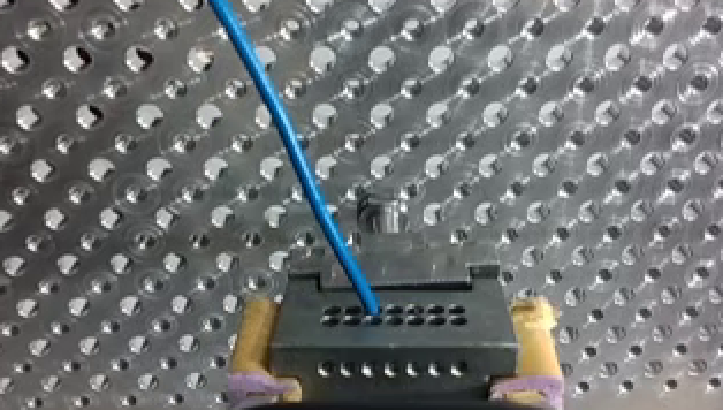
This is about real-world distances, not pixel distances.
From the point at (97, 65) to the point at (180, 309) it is 0.101 m.
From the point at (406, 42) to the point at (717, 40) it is 0.105 m.
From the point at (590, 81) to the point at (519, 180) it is 0.043 m.
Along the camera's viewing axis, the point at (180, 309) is 0.282 m out.
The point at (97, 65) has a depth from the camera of 0.233 m.
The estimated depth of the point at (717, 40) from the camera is 0.231 m.
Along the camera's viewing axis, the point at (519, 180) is 0.256 m out.
